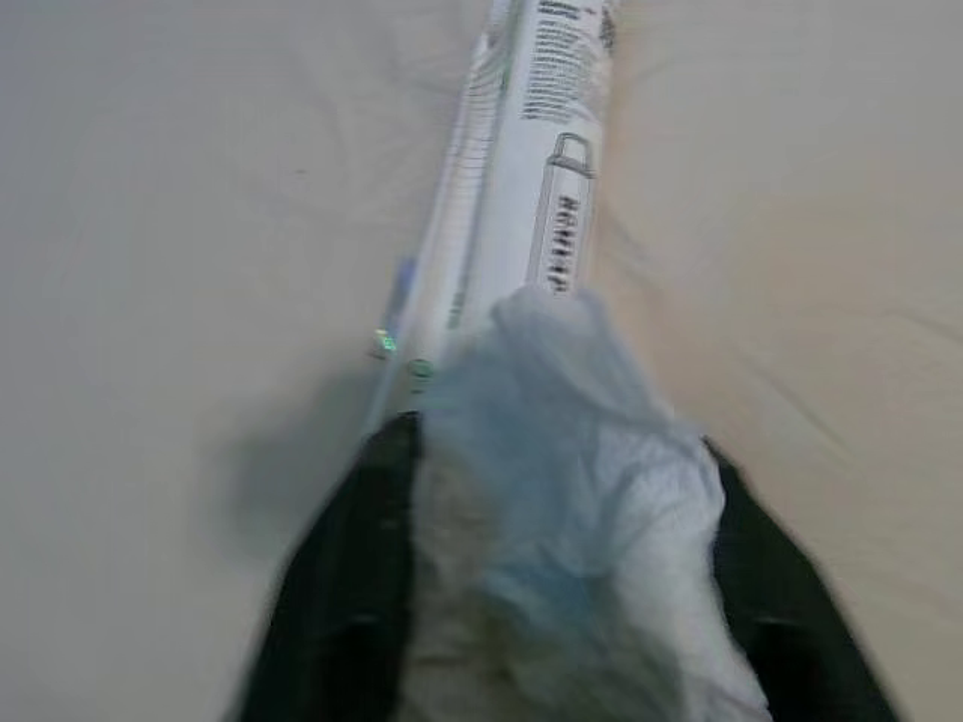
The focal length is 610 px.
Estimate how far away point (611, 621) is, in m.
0.07
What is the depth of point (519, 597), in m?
0.07
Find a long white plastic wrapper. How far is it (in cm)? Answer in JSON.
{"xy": [509, 224], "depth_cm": 12.3}
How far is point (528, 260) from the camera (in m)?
0.12
